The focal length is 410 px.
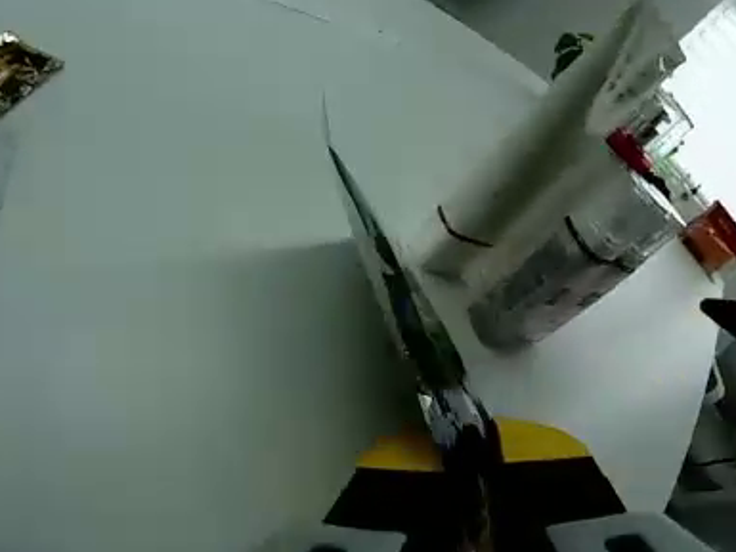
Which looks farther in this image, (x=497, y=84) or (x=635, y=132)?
(x=497, y=84)

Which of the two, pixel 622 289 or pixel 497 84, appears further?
pixel 497 84

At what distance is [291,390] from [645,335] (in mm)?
383

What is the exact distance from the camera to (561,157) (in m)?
0.176

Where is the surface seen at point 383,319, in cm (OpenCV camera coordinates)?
(0.7, 2.1, 19.4)

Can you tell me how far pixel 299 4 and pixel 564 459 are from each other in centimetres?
49.8

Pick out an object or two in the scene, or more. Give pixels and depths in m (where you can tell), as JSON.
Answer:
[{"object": "white table", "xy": [138, 352], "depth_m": 0.126}, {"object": "flat printed sachet", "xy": [396, 279]}, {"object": "gold foil packet", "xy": [0, 71]}]

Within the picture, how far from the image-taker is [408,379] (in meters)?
0.179

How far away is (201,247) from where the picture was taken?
165 mm

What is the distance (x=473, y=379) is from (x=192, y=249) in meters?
0.148

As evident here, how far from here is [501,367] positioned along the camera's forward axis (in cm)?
21.7

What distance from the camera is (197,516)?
0.104 metres

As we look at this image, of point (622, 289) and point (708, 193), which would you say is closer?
point (622, 289)

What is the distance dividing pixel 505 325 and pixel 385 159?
0.153 m

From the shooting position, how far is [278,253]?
0.610ft

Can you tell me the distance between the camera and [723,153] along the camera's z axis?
1538 mm

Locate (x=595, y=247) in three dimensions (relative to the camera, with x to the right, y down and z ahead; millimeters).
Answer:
(105, -12, 166)

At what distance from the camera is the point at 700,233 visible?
3.248 ft
